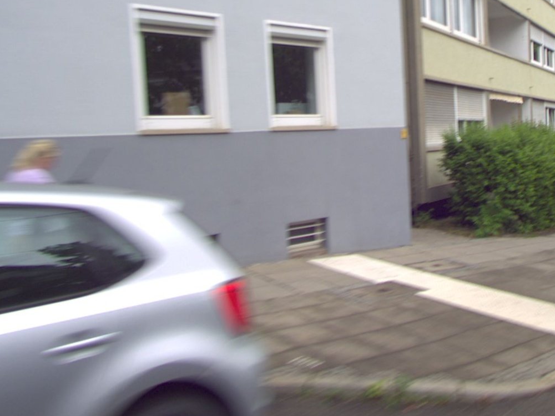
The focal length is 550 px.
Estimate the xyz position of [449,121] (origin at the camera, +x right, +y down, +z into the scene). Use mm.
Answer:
(4317, -2078, 13259)

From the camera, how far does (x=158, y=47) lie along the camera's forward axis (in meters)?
10.6

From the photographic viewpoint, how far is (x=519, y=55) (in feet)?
56.9

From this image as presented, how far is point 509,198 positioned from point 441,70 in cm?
383

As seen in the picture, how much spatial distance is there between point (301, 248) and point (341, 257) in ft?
2.13

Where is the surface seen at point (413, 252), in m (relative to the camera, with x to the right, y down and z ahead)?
(2.18, 0.69, 8.68)

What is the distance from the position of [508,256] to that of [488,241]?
4.74ft

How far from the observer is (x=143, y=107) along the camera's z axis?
23.3ft

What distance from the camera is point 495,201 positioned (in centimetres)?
1044

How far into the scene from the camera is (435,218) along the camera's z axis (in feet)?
43.7

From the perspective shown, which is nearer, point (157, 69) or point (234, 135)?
point (234, 135)

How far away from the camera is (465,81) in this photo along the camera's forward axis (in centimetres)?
1373

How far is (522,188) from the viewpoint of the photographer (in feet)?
34.3

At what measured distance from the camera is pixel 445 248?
9.03 metres

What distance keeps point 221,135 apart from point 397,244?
361 centimetres

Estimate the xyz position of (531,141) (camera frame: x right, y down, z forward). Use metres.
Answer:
(5.31, -1.32, 10.84)

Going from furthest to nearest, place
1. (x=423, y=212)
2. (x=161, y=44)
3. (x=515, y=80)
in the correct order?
(x=515, y=80) > (x=423, y=212) > (x=161, y=44)

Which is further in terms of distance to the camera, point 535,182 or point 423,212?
point 423,212

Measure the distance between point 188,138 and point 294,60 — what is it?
175 inches

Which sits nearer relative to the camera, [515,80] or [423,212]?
[423,212]

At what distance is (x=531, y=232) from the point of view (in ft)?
35.3

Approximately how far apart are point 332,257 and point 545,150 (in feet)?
18.6

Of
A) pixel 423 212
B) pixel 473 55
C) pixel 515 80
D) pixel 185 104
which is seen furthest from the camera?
pixel 515 80
